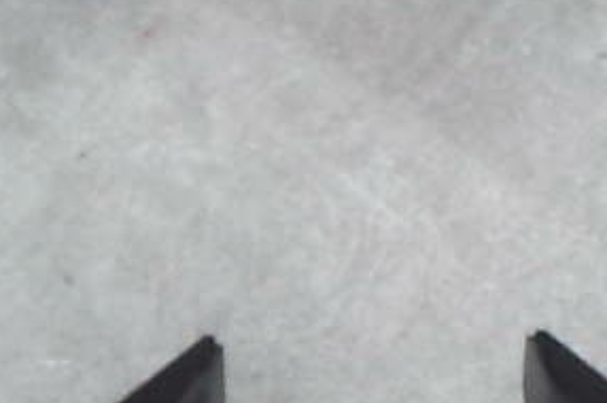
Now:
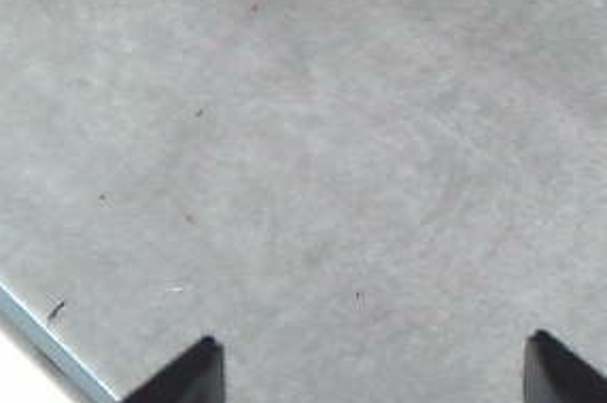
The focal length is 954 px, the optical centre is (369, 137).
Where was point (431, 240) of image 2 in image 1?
[337, 317]
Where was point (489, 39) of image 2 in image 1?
[406, 85]
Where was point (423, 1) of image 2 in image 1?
[335, 36]
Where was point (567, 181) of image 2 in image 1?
[488, 254]
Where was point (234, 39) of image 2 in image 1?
[123, 70]
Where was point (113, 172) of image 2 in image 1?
out of view
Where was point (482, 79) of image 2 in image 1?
[398, 131]
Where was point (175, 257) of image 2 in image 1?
[51, 324]
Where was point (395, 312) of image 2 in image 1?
[296, 399]
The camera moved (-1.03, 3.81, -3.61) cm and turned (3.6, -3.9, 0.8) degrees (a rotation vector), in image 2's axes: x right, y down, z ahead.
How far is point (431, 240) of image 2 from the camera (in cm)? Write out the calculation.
In image 1: (337, 317)
Lens distortion: small
With the camera's turn undone = (337, 317) rotated by (-3.6, 3.9, -0.8) degrees = (405, 380)
Disparity in y = 380 - 240 = 140 px
Pixels from centre = 380 - 137 = 243 px
Depth = (focal length * move down - pixels from centre * move ahead) / disparity = (954 * 3.81 - 243 * (-3.61)) / 140 = (3634.74 - (-877.23)) / 140 = 4511.97 / 140 = 32.2 cm
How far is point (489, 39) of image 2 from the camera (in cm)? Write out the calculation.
In image 1: (406, 85)
Lens distortion: small
With the camera's turn undone = (406, 85) rotated by (-3.6, 3.9, -0.8) degrees = (471, 144)
Disparity in y = 144 - 39 = 105 px
Pixels from centre = 144 - 137 = 7 px
Depth = (focal length * move down - pixels from centre * move ahead) / disparity = (954 * 3.81 - 7 * (-3.61)) / 105 = (3634.74 - (-25.27)) / 105 = 3660.01 / 105 = 34.9 cm
